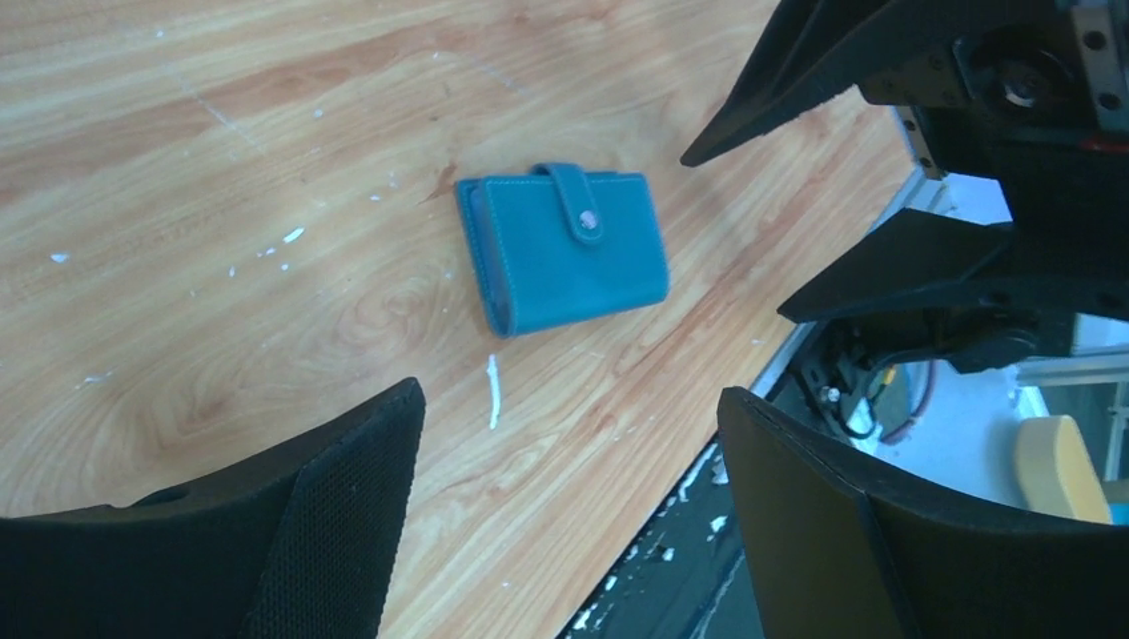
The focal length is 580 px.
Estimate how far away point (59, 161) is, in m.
0.18
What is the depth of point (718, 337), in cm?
36.9
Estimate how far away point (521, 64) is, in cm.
30.6
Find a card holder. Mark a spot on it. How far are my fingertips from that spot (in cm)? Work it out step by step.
Where the fingertips would meet: at (571, 397), depth ~ 14.9 cm
Card holder: at (559, 253), depth ~ 27.4 cm
Ahead = object depth - fingertip depth = 27.4 - 14.9 = 12.5 cm
Right of the fingertips ~ -0.6 cm
Down from the fingertips ~ -5.3 cm
Straight-line distance = sqrt(ahead**2 + right**2 + down**2) = sqrt(12.5**2 + (-0.6)**2 + (-5.3)**2) = 13.6 cm
